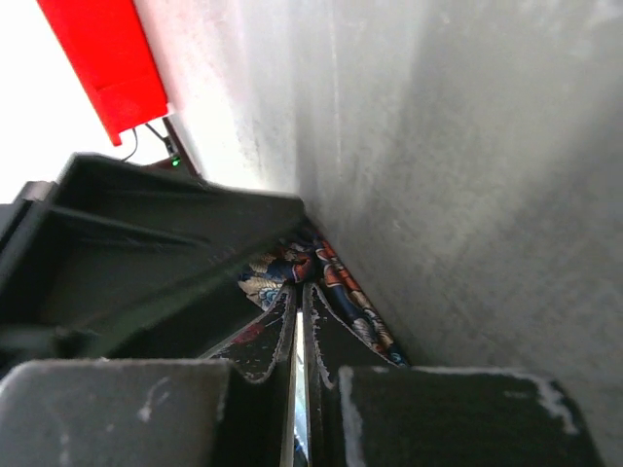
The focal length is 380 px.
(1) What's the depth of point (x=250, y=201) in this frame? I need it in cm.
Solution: 13.5
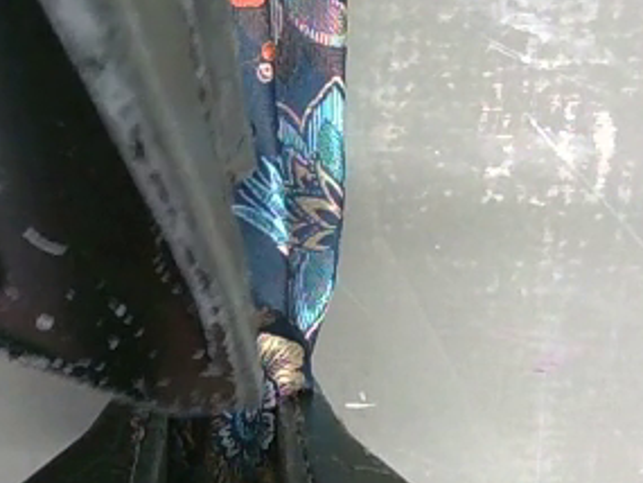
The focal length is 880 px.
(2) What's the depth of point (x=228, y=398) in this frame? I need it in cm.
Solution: 10.3
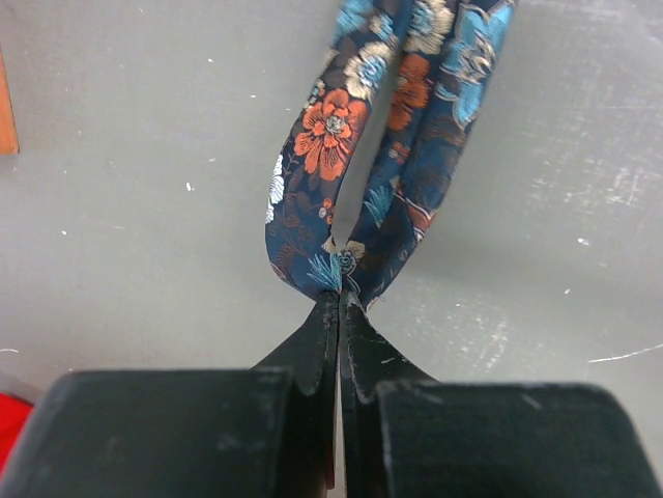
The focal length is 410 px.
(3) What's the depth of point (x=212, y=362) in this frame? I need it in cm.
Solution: 24.1
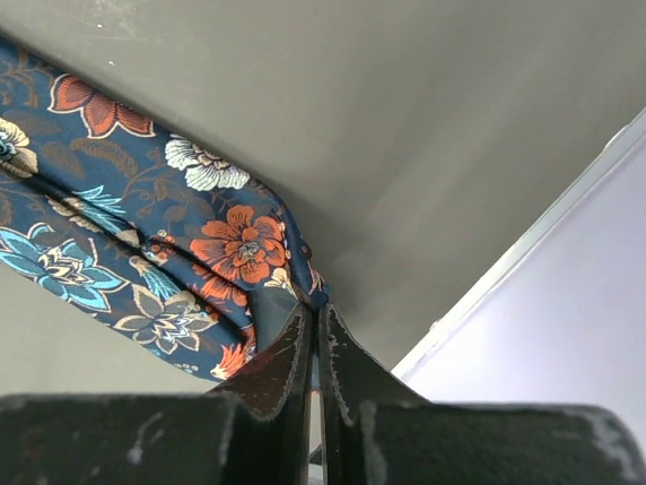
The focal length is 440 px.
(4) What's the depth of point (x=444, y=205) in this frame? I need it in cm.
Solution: 15.5
